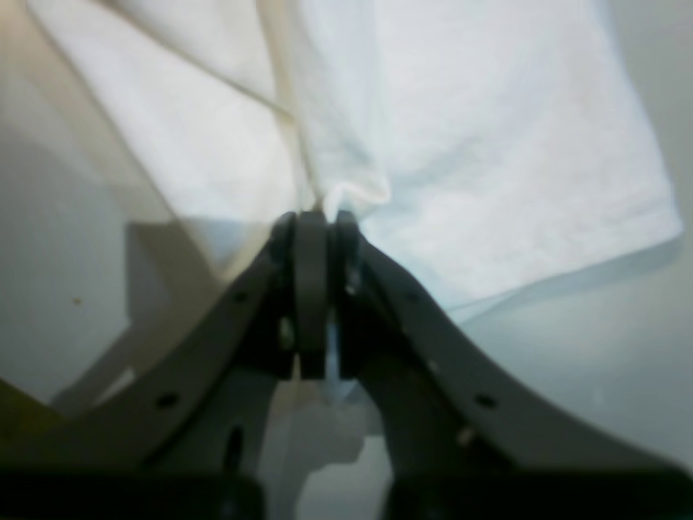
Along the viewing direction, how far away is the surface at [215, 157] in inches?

5 in

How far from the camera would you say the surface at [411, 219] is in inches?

5 in

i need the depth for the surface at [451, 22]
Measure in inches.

5 in

